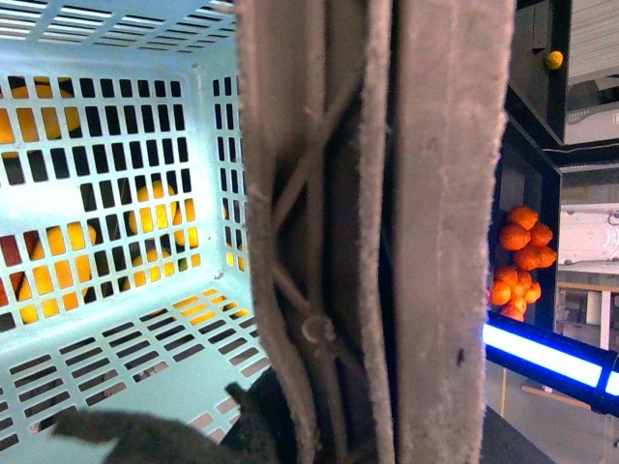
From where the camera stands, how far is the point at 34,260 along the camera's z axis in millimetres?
277

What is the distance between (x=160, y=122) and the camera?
312 mm

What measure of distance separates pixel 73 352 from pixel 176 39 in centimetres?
23.5

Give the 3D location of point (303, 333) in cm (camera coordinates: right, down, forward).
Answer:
(-0.1, 2.0, 8.0)

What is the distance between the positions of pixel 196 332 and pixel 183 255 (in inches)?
3.01

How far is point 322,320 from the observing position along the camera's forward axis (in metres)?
0.080

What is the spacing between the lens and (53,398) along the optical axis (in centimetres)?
24.3

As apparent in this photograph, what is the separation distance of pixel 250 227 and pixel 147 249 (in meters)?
0.291

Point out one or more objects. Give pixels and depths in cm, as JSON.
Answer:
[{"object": "basket", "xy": [117, 320], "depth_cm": 31.8}]

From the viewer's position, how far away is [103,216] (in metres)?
0.299

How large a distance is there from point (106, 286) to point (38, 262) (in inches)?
2.21

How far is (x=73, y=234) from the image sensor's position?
29.1cm

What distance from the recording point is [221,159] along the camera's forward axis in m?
0.336

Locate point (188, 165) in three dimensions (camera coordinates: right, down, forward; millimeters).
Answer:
(-104, -62, 333)

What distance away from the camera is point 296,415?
0.077m
